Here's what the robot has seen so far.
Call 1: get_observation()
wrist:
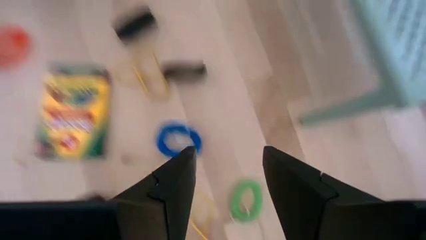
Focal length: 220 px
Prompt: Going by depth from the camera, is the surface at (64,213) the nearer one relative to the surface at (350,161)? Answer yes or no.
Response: Yes

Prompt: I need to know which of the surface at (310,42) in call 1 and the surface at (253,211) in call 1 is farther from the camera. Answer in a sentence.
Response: The surface at (310,42) in call 1 is deeper.

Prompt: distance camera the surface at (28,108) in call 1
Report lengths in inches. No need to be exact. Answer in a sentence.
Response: The surface at (28,108) in call 1 sits about 10 inches away.

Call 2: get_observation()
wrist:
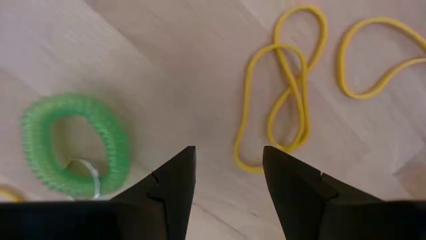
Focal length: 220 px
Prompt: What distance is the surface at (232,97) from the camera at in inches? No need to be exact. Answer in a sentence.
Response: I'd estimate 4 inches.

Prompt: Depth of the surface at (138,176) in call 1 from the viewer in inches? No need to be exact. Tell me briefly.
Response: Estimated at 11 inches.

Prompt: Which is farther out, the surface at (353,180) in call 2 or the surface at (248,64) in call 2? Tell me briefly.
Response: Farther: the surface at (353,180) in call 2

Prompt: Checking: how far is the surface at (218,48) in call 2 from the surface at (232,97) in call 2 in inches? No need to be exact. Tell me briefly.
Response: Straight line: 1 inch.

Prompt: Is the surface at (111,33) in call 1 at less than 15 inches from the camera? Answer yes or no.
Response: Yes

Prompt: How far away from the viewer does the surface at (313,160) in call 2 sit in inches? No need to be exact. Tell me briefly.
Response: 5 inches from the camera.

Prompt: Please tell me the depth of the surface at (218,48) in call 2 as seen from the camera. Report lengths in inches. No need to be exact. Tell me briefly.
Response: Roughly 4 inches.

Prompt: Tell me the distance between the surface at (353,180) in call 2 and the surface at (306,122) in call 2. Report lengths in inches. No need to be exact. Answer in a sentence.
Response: I'd say 2 inches.

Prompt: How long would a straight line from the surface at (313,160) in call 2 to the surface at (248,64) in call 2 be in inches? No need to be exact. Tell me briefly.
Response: About 3 inches.

